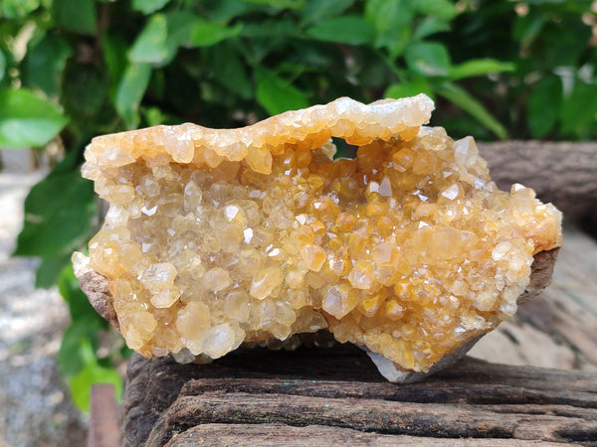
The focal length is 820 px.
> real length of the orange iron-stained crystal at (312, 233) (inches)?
Maybe 5.3 inches.
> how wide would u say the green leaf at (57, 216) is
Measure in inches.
Just about 1.6 inches.
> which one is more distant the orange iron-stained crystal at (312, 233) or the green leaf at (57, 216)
The green leaf is more distant.
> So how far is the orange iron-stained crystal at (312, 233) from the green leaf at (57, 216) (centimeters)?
Estimated: 15.7 centimeters.
